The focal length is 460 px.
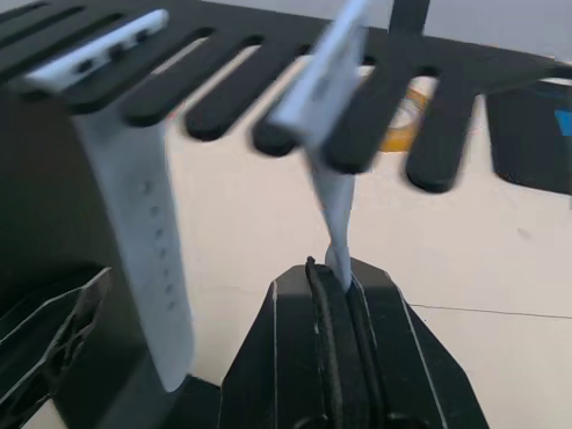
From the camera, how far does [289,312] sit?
7.1cm

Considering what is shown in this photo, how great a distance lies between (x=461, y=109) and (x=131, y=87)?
0.052 meters

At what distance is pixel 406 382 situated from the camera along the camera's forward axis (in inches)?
2.37

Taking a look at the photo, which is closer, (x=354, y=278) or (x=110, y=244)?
(x=354, y=278)

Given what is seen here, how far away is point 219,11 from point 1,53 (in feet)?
0.129

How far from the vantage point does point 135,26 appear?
0.267 ft

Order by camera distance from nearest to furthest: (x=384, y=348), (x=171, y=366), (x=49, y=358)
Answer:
(x=384, y=348) → (x=49, y=358) → (x=171, y=366)

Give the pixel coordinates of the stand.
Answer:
(9, 171)

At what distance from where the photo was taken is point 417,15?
64.6 cm

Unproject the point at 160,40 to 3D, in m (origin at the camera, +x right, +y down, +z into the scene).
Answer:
(-0.023, -0.031, 0.083)

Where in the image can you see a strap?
(331,101)

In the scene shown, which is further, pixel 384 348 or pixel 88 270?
pixel 88 270

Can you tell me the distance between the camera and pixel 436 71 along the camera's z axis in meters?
0.073

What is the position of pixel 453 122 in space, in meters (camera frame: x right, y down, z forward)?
(0.023, -0.012, 0.063)

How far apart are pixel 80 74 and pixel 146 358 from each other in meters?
0.117

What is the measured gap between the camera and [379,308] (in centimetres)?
7.0

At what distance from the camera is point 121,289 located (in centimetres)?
12.3

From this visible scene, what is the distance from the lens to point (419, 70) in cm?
7.3
